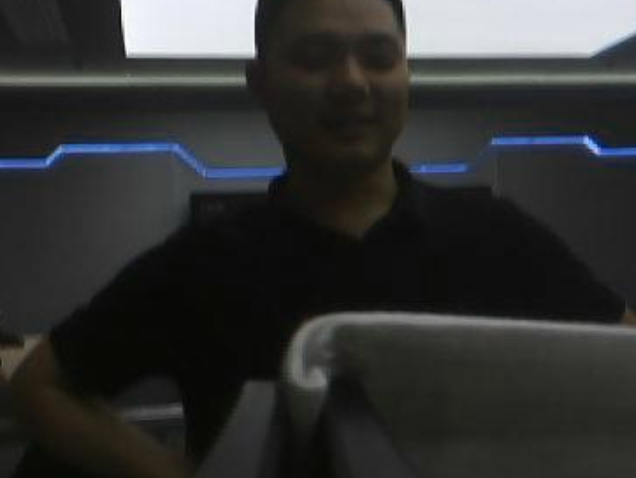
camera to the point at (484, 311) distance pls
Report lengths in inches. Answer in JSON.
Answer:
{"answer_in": 33.4}
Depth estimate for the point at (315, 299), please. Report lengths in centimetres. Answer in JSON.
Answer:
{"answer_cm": 81.6}
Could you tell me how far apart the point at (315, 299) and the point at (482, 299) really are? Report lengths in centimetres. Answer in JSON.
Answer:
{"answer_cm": 16.6}
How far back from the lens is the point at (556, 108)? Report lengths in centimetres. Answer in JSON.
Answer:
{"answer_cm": 436.1}
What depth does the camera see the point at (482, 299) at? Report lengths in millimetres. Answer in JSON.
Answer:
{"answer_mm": 852}
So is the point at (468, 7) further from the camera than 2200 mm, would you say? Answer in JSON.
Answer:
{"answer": true}
